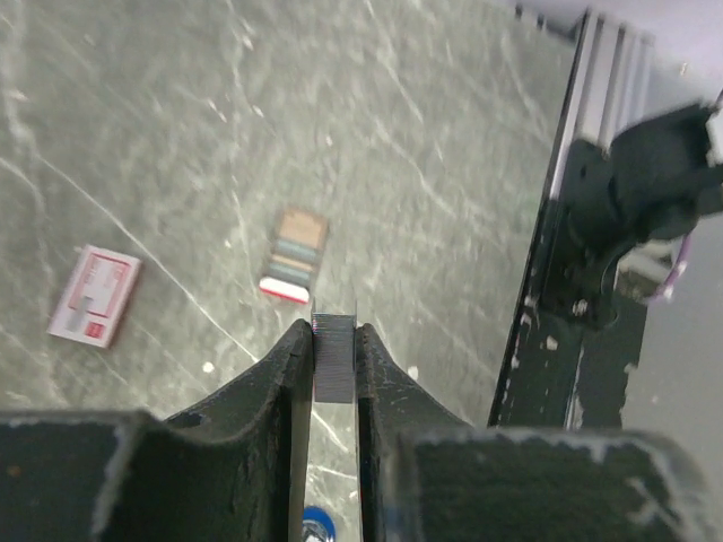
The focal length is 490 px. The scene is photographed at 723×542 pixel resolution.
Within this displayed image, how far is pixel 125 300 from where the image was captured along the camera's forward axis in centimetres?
35.6

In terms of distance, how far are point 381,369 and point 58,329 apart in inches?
12.32

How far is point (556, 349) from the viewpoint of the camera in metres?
0.432

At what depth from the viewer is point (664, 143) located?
1.162 feet

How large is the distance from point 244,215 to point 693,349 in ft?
1.439

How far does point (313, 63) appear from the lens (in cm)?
46.3

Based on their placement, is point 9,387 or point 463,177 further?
point 463,177

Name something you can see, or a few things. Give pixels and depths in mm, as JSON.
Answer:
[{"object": "little white-and-red box", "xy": [94, 297], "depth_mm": 343}, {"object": "grey ribbed strip", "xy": [334, 368], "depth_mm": 130}]

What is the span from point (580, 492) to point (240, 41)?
494 millimetres

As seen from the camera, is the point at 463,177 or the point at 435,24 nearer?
the point at 463,177

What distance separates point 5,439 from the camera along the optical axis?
0.107ft

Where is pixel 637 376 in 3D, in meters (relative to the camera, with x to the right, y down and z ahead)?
(0.252, 0.096, 0.443)

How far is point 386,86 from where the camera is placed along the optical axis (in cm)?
47.6

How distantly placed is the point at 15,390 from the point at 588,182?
491 millimetres

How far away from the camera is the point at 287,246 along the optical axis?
1.314 feet

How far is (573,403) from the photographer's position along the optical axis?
16.46 inches

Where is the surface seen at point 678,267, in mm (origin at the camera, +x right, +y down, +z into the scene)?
(316, -4, 486)

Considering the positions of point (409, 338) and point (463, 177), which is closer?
point (409, 338)
